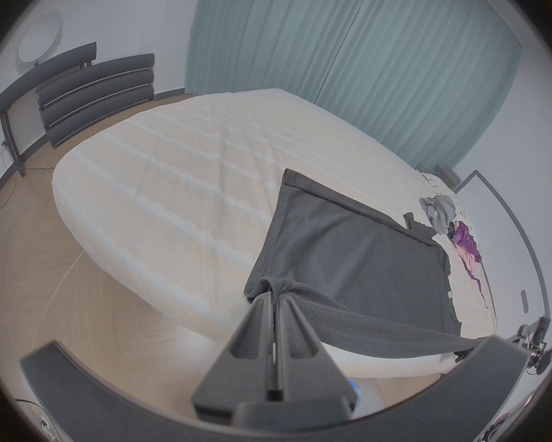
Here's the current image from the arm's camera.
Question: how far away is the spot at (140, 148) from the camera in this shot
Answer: 24.0 centimeters

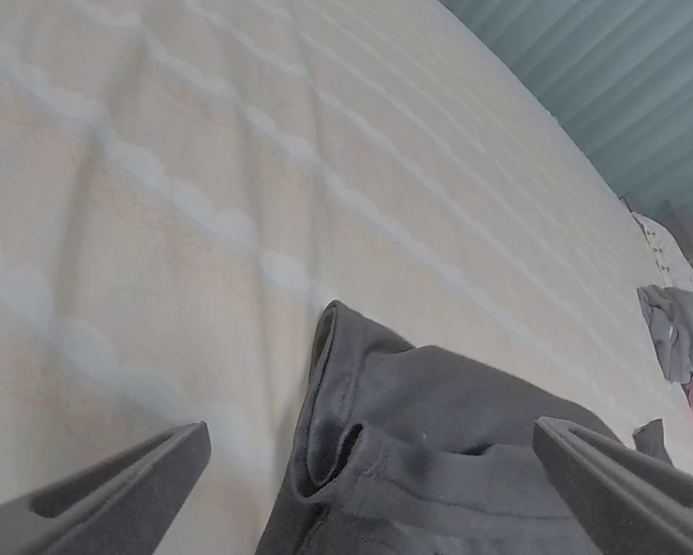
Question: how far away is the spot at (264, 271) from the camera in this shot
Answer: 16.1 centimeters

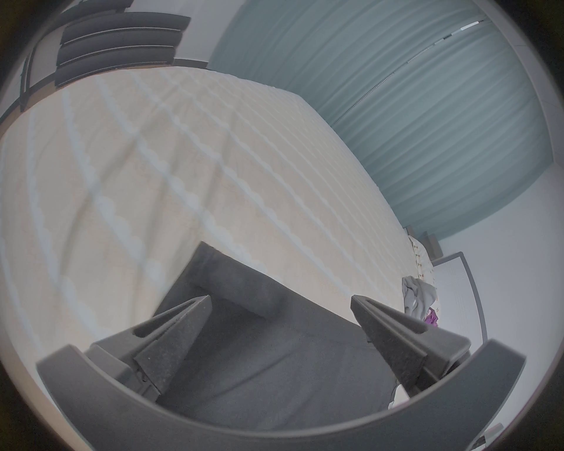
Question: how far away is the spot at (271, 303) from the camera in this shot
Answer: 15.9 centimeters

